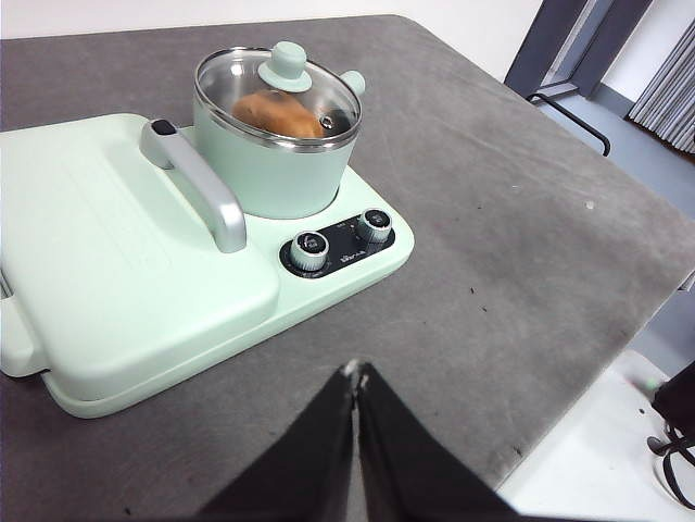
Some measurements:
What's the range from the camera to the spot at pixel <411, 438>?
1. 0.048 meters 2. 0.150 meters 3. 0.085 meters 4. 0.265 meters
3.
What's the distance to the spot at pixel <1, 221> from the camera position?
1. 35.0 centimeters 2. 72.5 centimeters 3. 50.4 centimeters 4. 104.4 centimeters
1.
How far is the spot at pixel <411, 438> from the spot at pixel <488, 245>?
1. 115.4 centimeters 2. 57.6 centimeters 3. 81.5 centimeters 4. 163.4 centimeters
2.
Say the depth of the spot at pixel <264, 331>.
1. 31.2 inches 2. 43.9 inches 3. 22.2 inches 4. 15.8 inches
4.
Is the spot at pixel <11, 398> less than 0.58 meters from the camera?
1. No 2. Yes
2.
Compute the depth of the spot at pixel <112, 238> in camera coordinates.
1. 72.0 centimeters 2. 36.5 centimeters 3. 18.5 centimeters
2.
